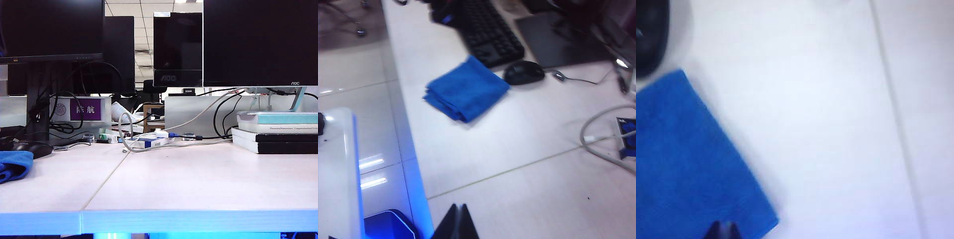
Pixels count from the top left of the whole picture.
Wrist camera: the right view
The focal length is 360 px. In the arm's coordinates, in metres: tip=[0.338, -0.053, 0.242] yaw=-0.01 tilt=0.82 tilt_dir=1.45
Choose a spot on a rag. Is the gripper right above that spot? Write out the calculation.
Rag: at (637, 181)
Where the gripper would land: (715, 207)
Offset right in the picture: about -0.059 m
Offset up in the picture: about 0.017 m
Picture right, in the arm's axes = (cos(yaw), sin(yaw)) = (cos(-0.01), sin(-0.01)) = (1.000, -0.010)
Picture up, in the arm's axes = (-sin(yaw), cos(yaw)) = (0.010, 1.000)
Move = offset right * picture right + offset up * picture up = -0.059 * (1.000, -0.010) + 0.017 * (0.010, 1.000) = (-0.059, 0.018) m
Target = tip + move = (0.338, -0.053) + (-0.059, 0.018) = (0.279, -0.035) m
Length of the move = sqrt((-0.059)^2 + 0.018^2) = 0.062 m
Lined up (within 0.02 m)? 0.062 >= 0.02, so no
